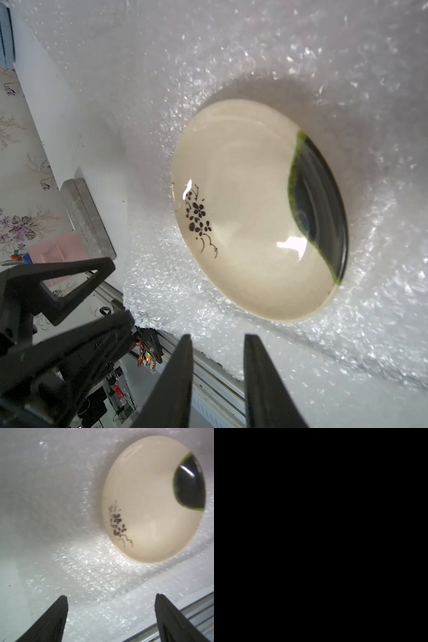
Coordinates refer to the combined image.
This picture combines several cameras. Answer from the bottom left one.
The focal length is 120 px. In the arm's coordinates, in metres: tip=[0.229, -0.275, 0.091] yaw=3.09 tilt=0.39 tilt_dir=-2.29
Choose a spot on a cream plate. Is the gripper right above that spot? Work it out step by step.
Cream plate: at (150, 501)
Where the gripper would land: (99, 561)
Gap right in the picture: about 0.075 m
Gap up in the picture: about 0.079 m
Picture right, in the arm's axes = (cos(yaw), sin(yaw)) = (cos(3.09), sin(3.09)) = (-0.999, 0.052)
Picture up, in the arm's axes = (-sin(yaw), cos(yaw)) = (-0.052, -0.999)
Move = gap right * picture right + gap up * picture up = 0.075 * (-0.999, 0.052) + 0.079 * (-0.052, -0.999) = (-0.079, -0.075) m
New position = tip + move = (0.229, -0.275) + (-0.079, -0.075) = (0.150, -0.350) m
Length of the move = sqrt((-0.079)^2 + (-0.075)^2) = 0.109 m
Lined up (within 0.02 m)? 0.109 >= 0.02, so no
